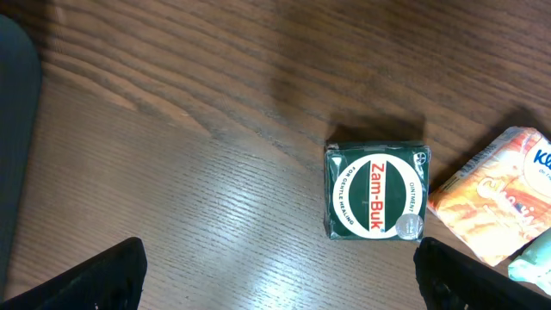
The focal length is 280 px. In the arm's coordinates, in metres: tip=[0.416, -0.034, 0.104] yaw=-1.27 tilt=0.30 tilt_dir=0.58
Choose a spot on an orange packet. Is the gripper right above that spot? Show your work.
Orange packet: pixel (491, 203)
Spot straight below the gripper: (289, 176)
Gap right in the image ≈ 0.123 m
Gap up in the image ≈ -0.006 m
Image right, in the arm's axes = (cos(yaw), sin(yaw)) = (cos(-1.27), sin(-1.27)) = (0.296, -0.955)
Image up, in the arm's axes = (-sin(yaw), cos(yaw)) = (0.955, 0.296)
Move = gap right × image right + gap up × image up = 0.123 × (0.296, -0.955) + (-0.006) × (0.955, 0.296) = (0.031, -0.119) m
Goal = tip + move = (0.416, -0.034) + (0.031, -0.119) = (0.447, -0.153) m
Length of the move = √(0.031² + (-0.119)²) = 0.123 m
Lined up (within 0.02 m)? 0.123 ≥ 0.02, so no
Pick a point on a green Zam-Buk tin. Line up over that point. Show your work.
Green Zam-Buk tin: pixel (375, 170)
Spot straight below the gripper: (289, 176)
Gap right in the image ≈ 0.054 m
Gap up in the image ≈ 0.012 m
Image right, in the arm's axes = (cos(yaw), sin(yaw)) = (cos(-1.27), sin(-1.27)) = (0.296, -0.955)
Image up, in the arm's axes = (-sin(yaw), cos(yaw)) = (0.955, 0.296)
Move = gap right × image right + gap up × image up = 0.054 × (0.296, -0.955) + 0.012 × (0.955, 0.296) = (0.027, -0.048) m
Goal = tip + move = (0.416, -0.034) + (0.027, -0.048) = (0.443, -0.082) m
Length of the move = √(0.027² + (-0.048)²) = 0.055 m
Already lined up (within 0.02 m)? 0.055 ≥ 0.02, so no
